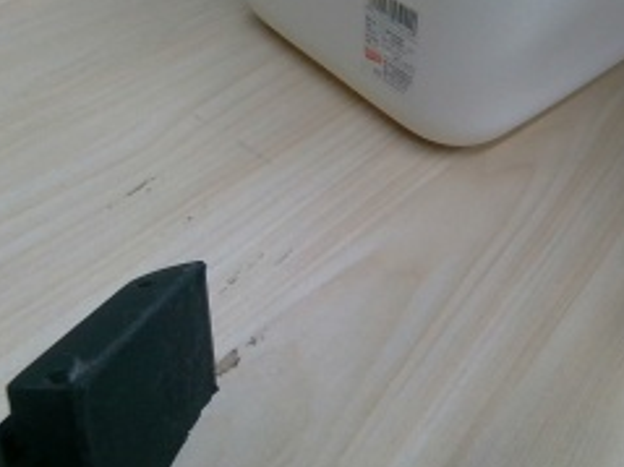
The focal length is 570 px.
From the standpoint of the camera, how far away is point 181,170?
0.778ft

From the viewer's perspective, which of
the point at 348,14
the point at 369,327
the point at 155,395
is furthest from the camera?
the point at 348,14

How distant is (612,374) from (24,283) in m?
0.200

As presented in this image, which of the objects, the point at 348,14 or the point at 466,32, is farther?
the point at 348,14

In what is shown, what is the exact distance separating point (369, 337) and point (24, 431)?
0.132m

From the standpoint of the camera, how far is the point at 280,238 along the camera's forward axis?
0.703 feet

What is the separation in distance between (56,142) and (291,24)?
0.113m

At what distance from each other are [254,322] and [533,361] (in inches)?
3.72

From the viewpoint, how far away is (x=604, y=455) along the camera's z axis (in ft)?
0.522

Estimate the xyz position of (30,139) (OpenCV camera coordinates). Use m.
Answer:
(-0.113, -0.038, 0.250)

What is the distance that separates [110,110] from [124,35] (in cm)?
5.8

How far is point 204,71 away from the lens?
27.9cm

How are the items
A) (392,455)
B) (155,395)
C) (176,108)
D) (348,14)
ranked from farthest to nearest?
1. (176,108)
2. (348,14)
3. (392,455)
4. (155,395)

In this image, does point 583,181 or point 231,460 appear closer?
point 231,460

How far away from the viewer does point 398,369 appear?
0.590ft

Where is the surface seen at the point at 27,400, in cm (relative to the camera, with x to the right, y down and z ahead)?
(-3.0, 1.8, 6.5)

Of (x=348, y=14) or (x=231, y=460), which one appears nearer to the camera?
(x=231, y=460)

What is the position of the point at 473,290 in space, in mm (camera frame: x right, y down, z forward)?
(59, 21, 198)

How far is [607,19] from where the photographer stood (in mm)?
232

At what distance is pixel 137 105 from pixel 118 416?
0.701 ft

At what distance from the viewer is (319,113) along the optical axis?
0.260 metres

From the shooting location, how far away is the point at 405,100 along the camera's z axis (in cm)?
22.8

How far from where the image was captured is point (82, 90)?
10.65 inches
